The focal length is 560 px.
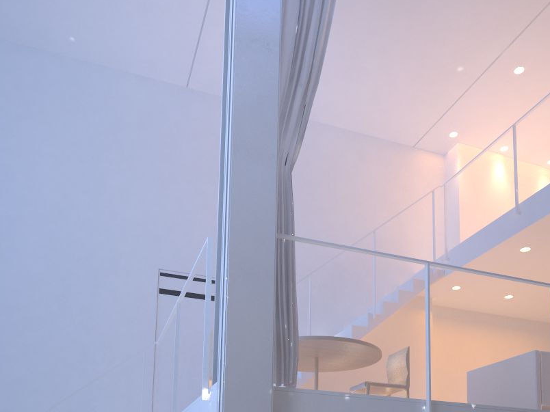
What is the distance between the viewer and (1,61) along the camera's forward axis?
12.9 feet

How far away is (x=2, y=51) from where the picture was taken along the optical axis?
3.98m

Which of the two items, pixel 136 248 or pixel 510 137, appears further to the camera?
pixel 510 137

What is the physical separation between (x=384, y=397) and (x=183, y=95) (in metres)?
2.96

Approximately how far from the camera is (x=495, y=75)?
4108 mm

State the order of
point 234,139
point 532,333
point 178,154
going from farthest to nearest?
1. point 532,333
2. point 178,154
3. point 234,139

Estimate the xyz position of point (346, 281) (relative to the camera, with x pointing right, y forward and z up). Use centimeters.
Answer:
(50, 406, -50)

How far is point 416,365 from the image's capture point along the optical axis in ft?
13.0

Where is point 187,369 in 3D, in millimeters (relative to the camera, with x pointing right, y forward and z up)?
(-554, 3420, -965)

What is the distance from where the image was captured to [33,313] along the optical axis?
3.29m

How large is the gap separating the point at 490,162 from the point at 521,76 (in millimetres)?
775

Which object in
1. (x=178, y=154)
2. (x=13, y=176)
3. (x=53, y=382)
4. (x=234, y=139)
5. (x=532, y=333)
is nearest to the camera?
(x=234, y=139)

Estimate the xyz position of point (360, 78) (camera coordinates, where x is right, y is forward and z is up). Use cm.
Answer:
(55, 417, 75)

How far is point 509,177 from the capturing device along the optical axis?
15.6 ft

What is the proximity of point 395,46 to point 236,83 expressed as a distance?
217cm

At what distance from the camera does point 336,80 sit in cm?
420

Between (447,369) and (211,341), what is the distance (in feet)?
7.77

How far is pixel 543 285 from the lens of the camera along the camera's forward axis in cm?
217

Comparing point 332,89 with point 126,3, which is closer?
point 126,3

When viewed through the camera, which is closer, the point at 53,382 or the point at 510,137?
the point at 53,382

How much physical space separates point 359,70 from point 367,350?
2.16 metres

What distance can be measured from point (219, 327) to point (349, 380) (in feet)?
7.46

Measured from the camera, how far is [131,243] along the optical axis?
3.68 meters
